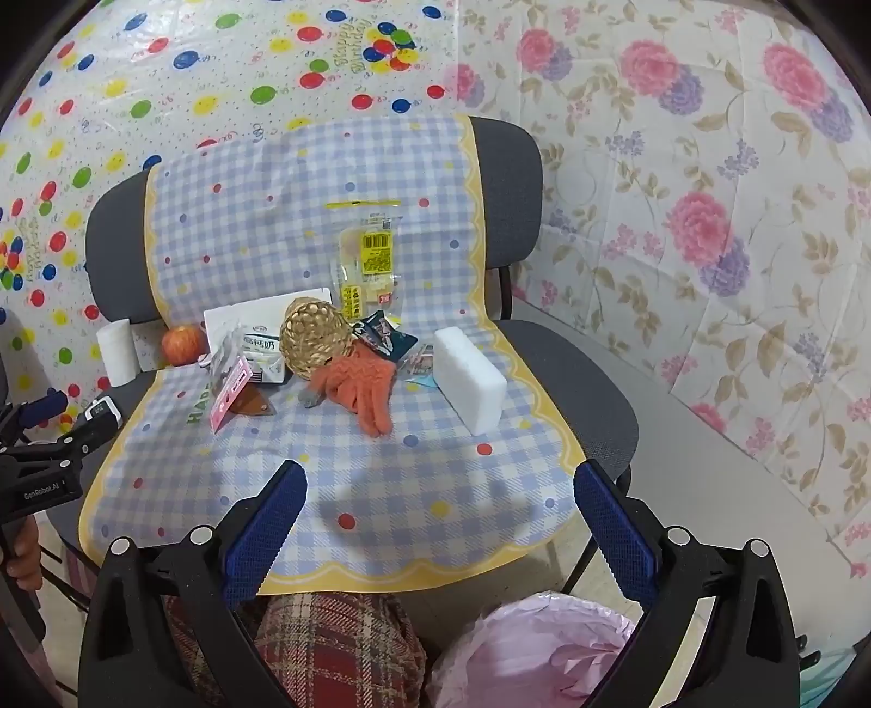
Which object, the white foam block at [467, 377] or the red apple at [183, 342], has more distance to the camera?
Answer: The red apple
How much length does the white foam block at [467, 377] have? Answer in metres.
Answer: Approx. 0.11 metres
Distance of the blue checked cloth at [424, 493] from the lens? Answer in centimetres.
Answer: Approx. 28 centimetres
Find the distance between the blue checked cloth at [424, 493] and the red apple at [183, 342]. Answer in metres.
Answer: Approx. 0.46 metres
